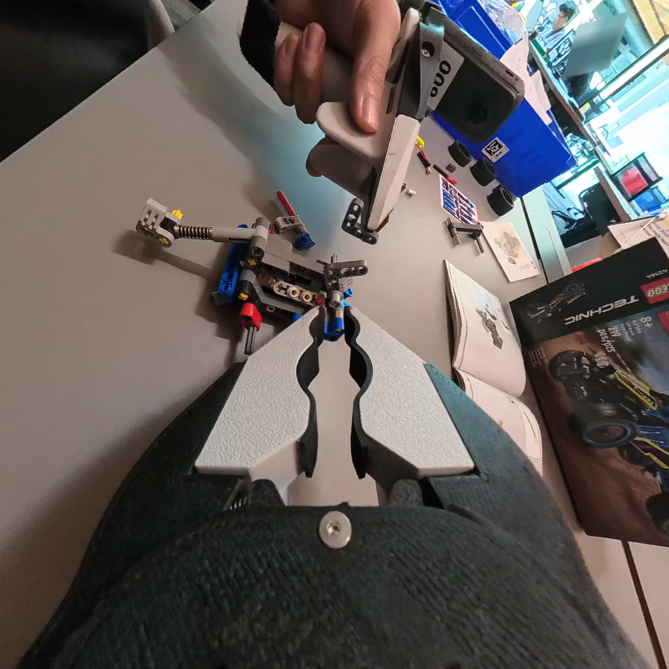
Along the camera's depth axis, how much farther is pixel [566, 100] than pixel [141, 261]? Reply in plain English.
=> Subtracting the depth of pixel [141, 261] from that of pixel [566, 100] gives 2.281 meters.
What distance separates pixel [74, 172] from the camera? Reply in plain English.
=> From the lens, pixel [74, 172] is about 0.142 meters away.
Looking at this photo, what's the depth of pixel [407, 344]? Reply in plain English.
=> Pixel [407, 344] is at a depth of 0.236 meters.
depth of pixel [87, 146]
Reply in plain English.
=> Pixel [87, 146] lies at roughly 0.150 meters from the camera.
What's the length of the vector from pixel [632, 172] to pixel [141, 261]? Reply in plain English.
=> Measured point to point, pixel [632, 172] and pixel [141, 261] are 4.940 meters apart.
How far is it from pixel [87, 146] over to pixel [566, 100]? Reply in plain English.
=> Pixel [87, 146] and pixel [566, 100] sit about 3.667 meters from each other.
i need the depth for pixel [202, 32]
Reply in plain English.
=> Relative to the camera, pixel [202, 32] sits at a depth of 0.236 meters.
